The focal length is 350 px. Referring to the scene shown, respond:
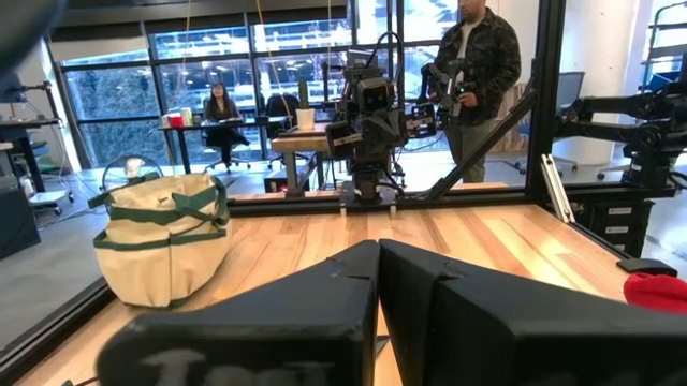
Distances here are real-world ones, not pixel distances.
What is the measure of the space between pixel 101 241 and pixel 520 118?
0.727m

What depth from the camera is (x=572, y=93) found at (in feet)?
11.659

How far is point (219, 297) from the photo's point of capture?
0.467 m

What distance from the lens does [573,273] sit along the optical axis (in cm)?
46.6

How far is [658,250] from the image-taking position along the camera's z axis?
2.245 meters

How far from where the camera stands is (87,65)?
4222mm

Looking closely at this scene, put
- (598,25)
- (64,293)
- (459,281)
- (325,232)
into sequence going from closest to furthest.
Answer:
(459,281), (325,232), (64,293), (598,25)

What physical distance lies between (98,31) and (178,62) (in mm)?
1047

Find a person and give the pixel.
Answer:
(479, 64)

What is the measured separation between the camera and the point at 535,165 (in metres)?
0.716

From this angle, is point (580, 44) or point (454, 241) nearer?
point (454, 241)

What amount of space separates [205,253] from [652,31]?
4.721 m

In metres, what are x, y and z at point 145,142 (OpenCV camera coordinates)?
(-2.550, -0.693, 4.400)

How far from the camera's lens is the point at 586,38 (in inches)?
138.00

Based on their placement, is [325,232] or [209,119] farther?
[209,119]

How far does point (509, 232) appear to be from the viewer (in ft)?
2.001

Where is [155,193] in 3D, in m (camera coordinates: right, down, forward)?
(-0.295, -0.004, 0.535)

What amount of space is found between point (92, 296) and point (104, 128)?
16.036 feet
